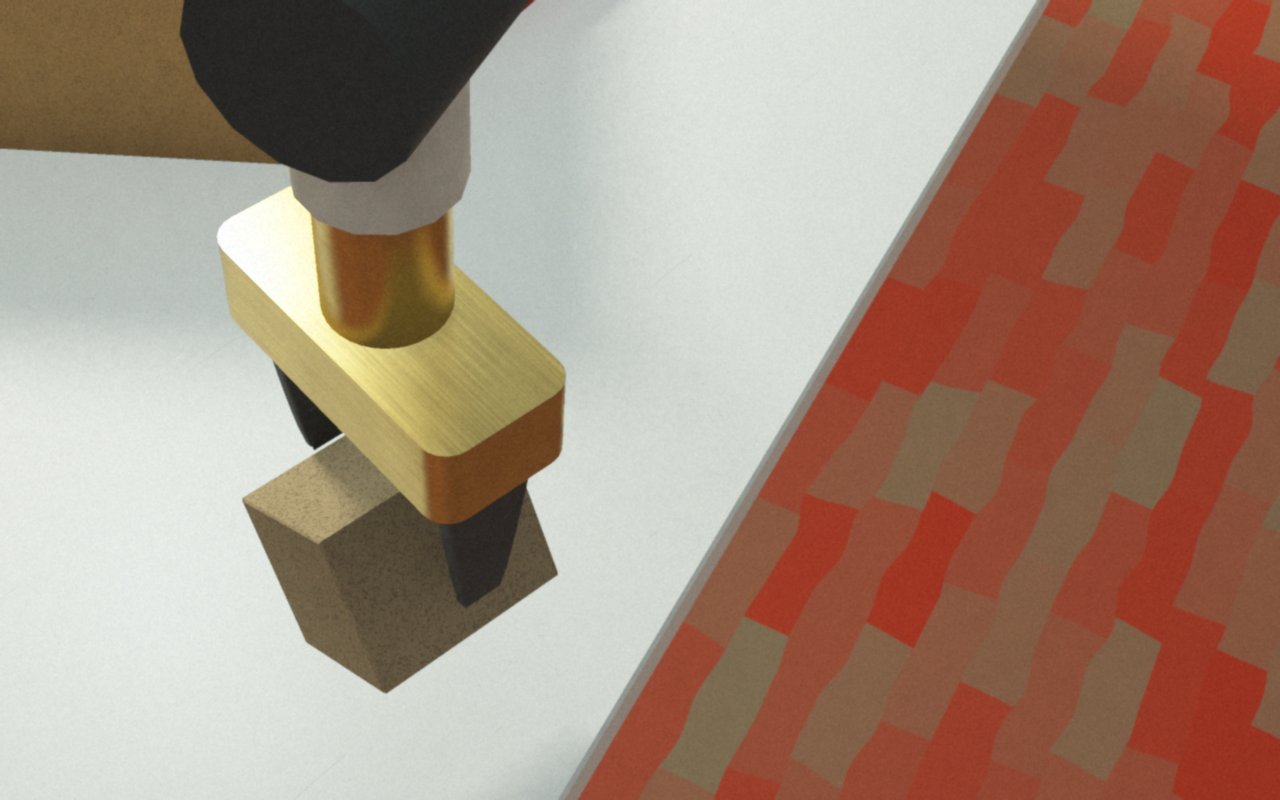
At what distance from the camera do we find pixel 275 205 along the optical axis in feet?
2.26

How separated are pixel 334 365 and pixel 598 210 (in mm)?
415

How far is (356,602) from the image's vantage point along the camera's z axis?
0.73 m

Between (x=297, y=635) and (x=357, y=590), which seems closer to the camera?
(x=357, y=590)

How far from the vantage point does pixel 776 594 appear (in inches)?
76.72

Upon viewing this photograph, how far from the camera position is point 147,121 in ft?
3.35

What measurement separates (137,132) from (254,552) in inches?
10.51

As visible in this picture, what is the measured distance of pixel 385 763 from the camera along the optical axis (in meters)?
0.83

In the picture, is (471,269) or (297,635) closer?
(297,635)

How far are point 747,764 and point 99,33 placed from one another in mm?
1065

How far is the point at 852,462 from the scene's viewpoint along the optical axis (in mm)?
2063

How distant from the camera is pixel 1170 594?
1991mm

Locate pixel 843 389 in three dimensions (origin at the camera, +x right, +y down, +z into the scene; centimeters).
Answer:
(22.2, -1.1, 212.5)

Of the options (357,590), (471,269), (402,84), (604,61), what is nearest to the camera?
(402,84)

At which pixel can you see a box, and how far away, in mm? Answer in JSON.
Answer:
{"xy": [377, 566], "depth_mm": 728}

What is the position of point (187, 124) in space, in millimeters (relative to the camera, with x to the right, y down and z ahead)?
(-237, -145, 1024)

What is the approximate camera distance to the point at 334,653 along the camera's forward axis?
0.77 m

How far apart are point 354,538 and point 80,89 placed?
39.8 cm
